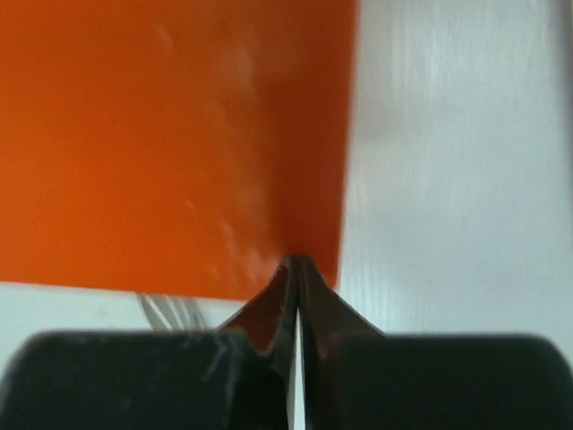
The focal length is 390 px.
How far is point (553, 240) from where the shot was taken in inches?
7.90

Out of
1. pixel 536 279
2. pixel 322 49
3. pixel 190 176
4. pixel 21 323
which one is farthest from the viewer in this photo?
pixel 21 323

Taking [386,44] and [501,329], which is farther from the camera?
[501,329]

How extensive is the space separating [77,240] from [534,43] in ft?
0.757

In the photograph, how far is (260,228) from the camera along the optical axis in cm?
17.9

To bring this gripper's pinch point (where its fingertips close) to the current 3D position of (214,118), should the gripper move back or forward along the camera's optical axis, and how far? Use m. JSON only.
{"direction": "forward", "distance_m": 0.019}

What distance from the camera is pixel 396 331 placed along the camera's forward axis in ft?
0.803

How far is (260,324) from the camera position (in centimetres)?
8.4

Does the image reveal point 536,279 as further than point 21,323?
No

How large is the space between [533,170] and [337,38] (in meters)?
0.117

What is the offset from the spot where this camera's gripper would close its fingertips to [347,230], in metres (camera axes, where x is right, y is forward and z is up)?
(0.030, 0.067, 0.010)

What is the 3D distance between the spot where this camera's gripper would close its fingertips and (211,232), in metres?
0.054

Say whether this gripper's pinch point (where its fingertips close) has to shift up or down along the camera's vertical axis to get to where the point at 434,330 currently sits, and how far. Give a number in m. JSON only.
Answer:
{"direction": "down", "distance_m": 0.054}

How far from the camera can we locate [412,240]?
0.214 meters

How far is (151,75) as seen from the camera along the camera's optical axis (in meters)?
0.167

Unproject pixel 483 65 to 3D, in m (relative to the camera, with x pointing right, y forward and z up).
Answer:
(0.088, 0.169, 0.067)

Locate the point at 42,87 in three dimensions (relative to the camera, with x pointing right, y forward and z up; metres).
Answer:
(-0.108, 0.175, 0.057)

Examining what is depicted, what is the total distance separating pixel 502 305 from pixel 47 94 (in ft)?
0.865

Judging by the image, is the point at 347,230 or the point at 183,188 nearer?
the point at 183,188

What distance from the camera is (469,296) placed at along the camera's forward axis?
225 millimetres

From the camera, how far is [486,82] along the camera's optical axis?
6.78 inches

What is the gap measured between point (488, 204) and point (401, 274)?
6.2 cm

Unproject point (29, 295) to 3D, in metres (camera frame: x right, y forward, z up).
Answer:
(-0.180, 0.276, -0.056)

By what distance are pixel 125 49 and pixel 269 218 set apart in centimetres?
9.4

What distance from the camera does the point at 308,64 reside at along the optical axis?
159mm

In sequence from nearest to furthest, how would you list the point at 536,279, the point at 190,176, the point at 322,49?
the point at 322,49 → the point at 190,176 → the point at 536,279

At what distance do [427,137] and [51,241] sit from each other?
195 mm
